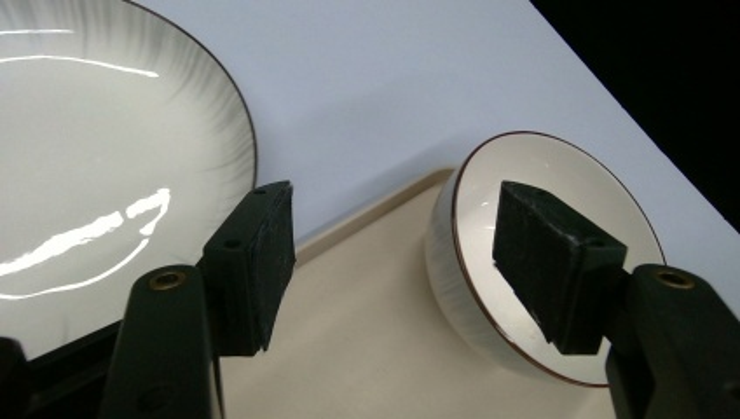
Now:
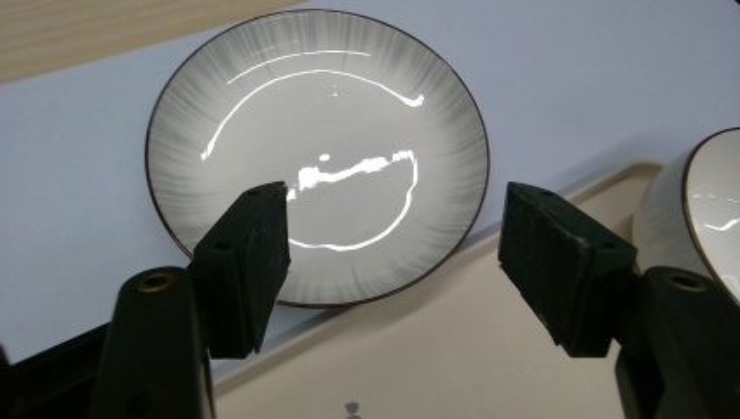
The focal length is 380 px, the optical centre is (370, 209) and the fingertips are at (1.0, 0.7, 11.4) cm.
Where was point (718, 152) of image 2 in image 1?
[494, 156]
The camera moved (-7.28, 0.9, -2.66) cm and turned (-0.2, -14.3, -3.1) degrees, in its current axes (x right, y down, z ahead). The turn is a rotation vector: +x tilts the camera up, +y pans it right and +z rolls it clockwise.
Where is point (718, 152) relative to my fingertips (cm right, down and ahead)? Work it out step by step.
In image 1: (494, 156)
Lens distortion: small
Without the rotation = (494, 156) rotated by (0.2, 14.3, 3.1) degrees = (614, 158)
Parallax in x = 614 - 718 = -104 px
Pixels from centre = 614 - 370 = 244 px
Depth = (focal length * move right - pixels from centre * move ahead) / parallax = (380 * (-7.28) - 244 * (-2.66)) / (-104) = (-2766.4 - (-649.04)) / (-104) = -2117.36 / (-104) = 20.4 cm
Right of the camera: about 18.9 cm
Down from the camera: about -3.1 cm
Offset = (right, down, depth) - fingertips = (18.9, -3.1, 20.4) - (1.0, 0.7, 11.4) = (17.9, -3.8, 9.0) cm
Between the fingers? no
